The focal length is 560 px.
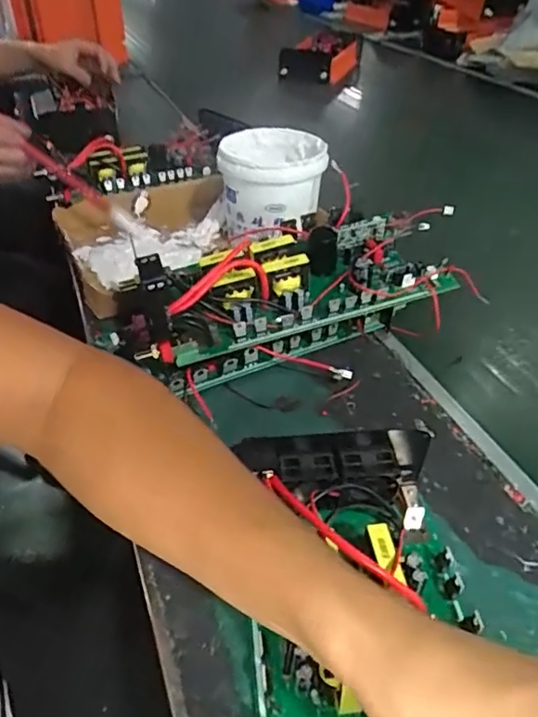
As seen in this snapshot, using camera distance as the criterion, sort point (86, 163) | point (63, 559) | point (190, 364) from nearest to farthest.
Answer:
point (190, 364)
point (86, 163)
point (63, 559)

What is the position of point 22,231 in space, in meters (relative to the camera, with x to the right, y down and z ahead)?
(-0.525, -0.271, 1.182)

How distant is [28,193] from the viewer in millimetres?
1149

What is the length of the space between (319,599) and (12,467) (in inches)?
50.93

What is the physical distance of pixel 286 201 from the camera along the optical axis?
0.63 meters

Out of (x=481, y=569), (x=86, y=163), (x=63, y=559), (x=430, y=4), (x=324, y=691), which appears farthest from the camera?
(x=430, y=4)

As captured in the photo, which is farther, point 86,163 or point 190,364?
point 86,163

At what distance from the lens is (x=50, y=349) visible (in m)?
0.33

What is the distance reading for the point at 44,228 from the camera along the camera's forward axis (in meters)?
1.18

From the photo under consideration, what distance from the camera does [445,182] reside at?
3.984 ft

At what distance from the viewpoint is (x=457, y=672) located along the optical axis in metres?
0.21

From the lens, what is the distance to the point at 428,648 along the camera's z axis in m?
0.21

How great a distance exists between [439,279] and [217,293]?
200mm

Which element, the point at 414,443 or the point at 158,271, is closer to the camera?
the point at 414,443

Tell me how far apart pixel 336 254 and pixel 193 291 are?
145 millimetres

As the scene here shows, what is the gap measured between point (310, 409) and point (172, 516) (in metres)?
0.22

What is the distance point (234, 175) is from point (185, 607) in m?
0.45

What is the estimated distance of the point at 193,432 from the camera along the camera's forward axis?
0.32 m

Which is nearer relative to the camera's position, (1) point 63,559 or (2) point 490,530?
(2) point 490,530

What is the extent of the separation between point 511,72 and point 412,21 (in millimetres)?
685

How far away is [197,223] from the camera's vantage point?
74.3 centimetres

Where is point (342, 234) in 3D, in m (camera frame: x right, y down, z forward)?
(0.069, -0.116, 0.529)

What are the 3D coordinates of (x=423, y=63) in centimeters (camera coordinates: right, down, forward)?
(44.9, -86.0, 165.1)
